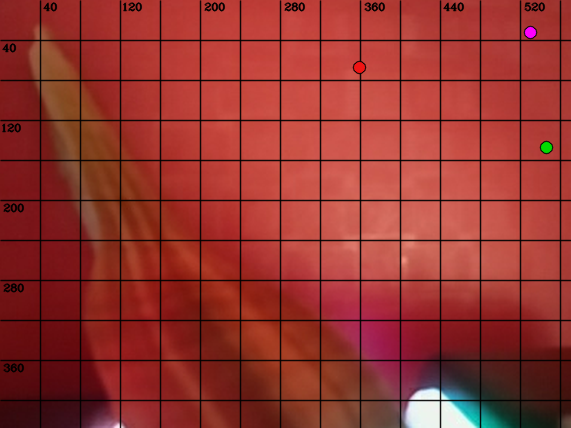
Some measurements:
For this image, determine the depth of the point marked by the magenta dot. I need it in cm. 8.2
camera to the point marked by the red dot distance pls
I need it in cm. 7.8
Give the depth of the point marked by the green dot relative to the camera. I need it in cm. 8.2
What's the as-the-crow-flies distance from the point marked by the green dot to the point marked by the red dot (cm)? 3.5
